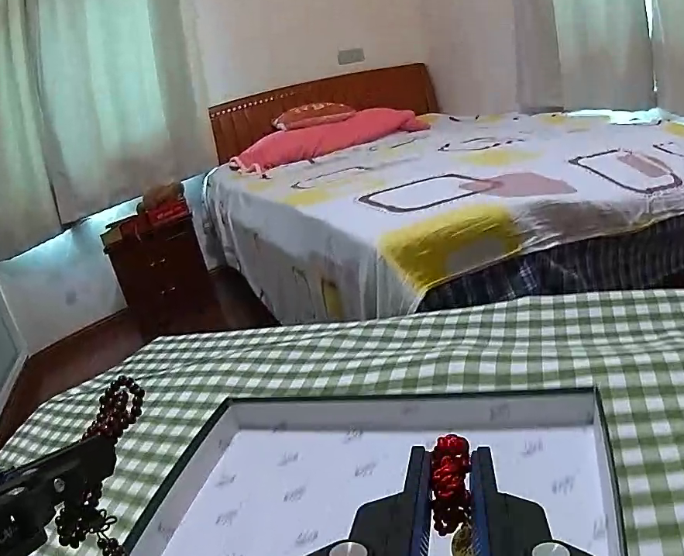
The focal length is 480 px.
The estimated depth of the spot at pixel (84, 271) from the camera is 2.36 m.
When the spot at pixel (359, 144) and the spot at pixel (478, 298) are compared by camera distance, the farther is the spot at pixel (359, 144).
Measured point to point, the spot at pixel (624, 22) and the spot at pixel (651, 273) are 1.18 m apart.
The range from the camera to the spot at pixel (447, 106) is 2.79 m.
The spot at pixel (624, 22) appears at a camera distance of 1.39 m.
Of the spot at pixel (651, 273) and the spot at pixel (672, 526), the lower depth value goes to the spot at pixel (672, 526).
